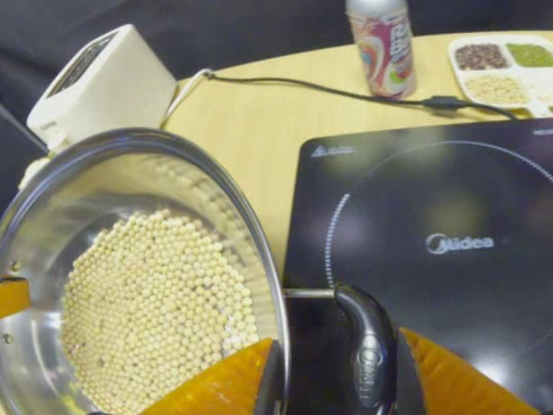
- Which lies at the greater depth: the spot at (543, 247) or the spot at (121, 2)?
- The spot at (121, 2).
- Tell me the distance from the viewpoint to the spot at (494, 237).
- 22.0 centimetres.
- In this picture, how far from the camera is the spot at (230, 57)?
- 63.5 centimetres.
